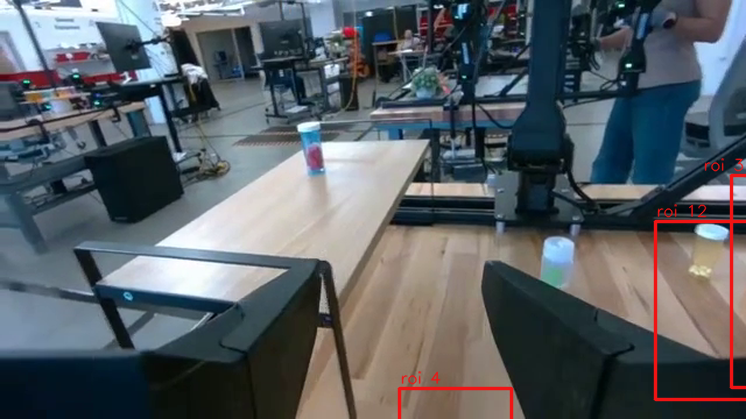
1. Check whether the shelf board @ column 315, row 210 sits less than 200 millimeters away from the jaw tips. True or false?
False.
